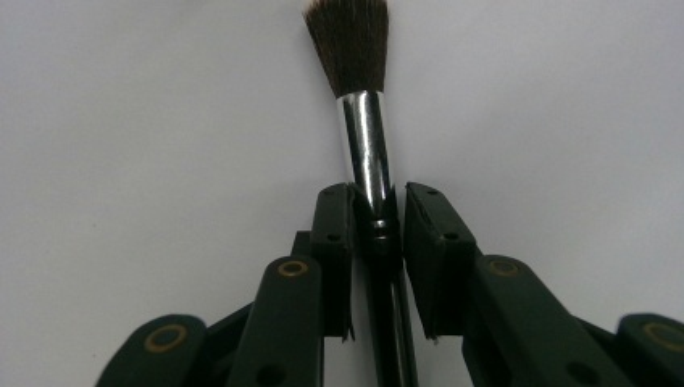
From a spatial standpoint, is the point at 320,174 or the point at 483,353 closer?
the point at 483,353

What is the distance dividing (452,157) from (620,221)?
0.181ft

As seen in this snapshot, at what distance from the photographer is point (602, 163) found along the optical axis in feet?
0.353

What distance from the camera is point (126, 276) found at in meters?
0.109

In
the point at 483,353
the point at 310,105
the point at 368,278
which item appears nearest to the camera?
the point at 483,353

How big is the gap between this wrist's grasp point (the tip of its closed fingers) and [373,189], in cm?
2.6

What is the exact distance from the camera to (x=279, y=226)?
0.109m

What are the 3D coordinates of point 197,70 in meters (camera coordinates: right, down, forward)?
(-0.046, -0.039, 0.110)

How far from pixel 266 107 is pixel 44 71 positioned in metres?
0.072

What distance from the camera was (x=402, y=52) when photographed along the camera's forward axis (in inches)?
4.30

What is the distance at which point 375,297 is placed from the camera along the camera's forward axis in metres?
0.088

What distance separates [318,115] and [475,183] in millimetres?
53

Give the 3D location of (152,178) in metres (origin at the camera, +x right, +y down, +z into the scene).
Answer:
(-0.060, -0.005, 0.109)

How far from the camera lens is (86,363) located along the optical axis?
109 mm

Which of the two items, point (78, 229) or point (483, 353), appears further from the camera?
point (78, 229)

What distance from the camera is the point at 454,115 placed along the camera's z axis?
0.356ft

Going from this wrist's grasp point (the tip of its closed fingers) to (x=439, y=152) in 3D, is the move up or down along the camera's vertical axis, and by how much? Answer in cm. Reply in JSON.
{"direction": "up", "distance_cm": 2.0}

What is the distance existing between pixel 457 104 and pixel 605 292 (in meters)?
0.074

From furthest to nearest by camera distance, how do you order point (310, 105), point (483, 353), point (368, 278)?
point (310, 105), point (368, 278), point (483, 353)

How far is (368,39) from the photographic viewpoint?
86 millimetres

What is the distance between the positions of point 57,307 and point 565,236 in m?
0.160

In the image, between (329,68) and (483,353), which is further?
(329,68)

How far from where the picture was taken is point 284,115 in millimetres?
109

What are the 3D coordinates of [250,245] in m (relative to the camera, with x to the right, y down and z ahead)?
(-0.029, 0.016, 0.109)

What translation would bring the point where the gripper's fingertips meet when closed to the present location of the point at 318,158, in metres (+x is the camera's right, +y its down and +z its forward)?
(-0.017, -0.018, -0.005)

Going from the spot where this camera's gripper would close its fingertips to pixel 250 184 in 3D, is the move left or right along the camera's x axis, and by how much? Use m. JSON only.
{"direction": "left", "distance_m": 0.038}

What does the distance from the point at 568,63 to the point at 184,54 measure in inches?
4.74
